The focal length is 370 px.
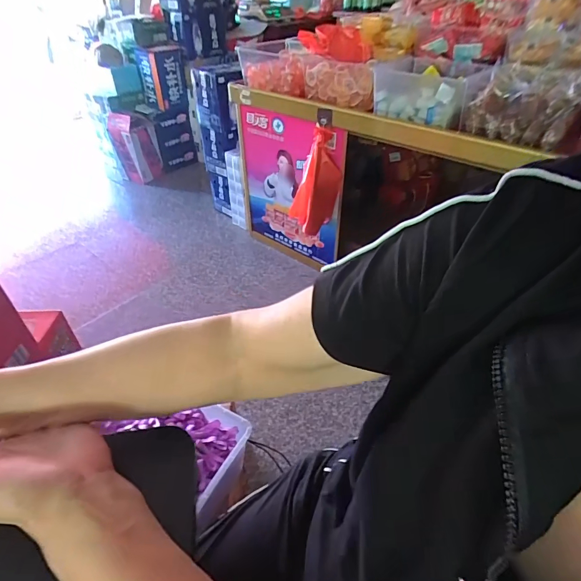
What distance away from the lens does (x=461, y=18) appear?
1.421m

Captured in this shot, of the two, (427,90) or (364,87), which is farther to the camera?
(364,87)

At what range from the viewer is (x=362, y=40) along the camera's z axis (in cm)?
160.9

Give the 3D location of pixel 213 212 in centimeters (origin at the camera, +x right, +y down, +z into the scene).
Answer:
(-48.8, -49.6, 238.3)

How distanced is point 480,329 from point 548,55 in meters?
1.543

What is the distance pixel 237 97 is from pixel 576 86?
120.5cm

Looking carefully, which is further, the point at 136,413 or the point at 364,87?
the point at 364,87

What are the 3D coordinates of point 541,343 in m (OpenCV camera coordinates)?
(0.114, 0.024, 0.170)

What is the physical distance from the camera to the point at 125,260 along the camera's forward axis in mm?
1907

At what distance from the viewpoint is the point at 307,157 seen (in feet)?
5.125

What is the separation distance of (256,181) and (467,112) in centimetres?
97.9

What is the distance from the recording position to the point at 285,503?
1.655ft

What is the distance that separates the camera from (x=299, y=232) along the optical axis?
1.792 meters

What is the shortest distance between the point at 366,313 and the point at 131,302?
5.404ft

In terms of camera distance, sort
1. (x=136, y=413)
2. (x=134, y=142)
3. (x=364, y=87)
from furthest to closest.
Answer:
(x=134, y=142) → (x=364, y=87) → (x=136, y=413)

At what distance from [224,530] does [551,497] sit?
44.8cm

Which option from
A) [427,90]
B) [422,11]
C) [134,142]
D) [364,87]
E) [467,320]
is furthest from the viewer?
[134,142]

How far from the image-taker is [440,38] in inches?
55.63

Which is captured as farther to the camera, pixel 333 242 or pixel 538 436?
pixel 333 242

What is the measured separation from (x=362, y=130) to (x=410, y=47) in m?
0.624

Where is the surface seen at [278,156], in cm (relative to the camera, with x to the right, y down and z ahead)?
(-5.1, -59.3, 165.3)

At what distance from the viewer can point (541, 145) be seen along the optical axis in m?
1.061

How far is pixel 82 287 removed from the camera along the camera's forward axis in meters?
1.774
